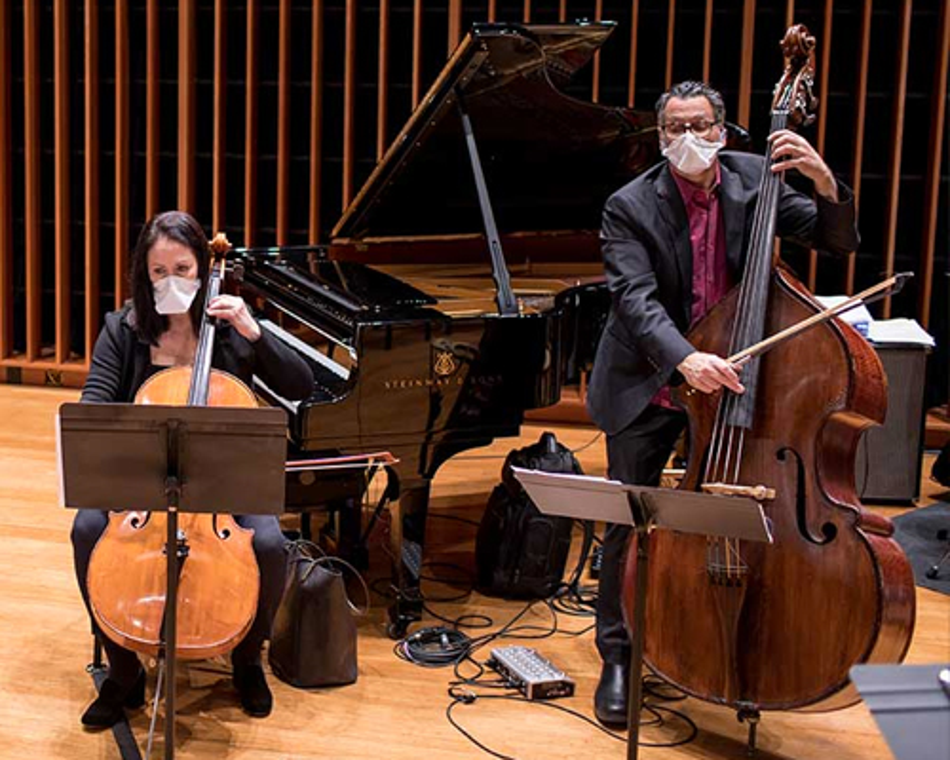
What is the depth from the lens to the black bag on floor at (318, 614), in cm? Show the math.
Opposite edges: (317, 546), (298, 688)
True span parallel to the image plane: about 35.5 cm
Span in the image = sqrt((317 - 298)^2 + (688 - 546)^2) = 143 px
Focal length: about 2870 px
Depth = focal length * true span / span in the image = 2870 * 35.5 / 143 = 712.5 cm
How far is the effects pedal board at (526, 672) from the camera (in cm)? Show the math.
Opposite edges: (497, 647), (563, 697)
True span parallel to the image plane: about 20.6 cm
Span in the image = sqrt((563 - 497)^2 + (697 - 647)^2) = 83 px
Depth = focal length * true span / span in the image = 2870 * 20.6 / 83 = 712.3 cm
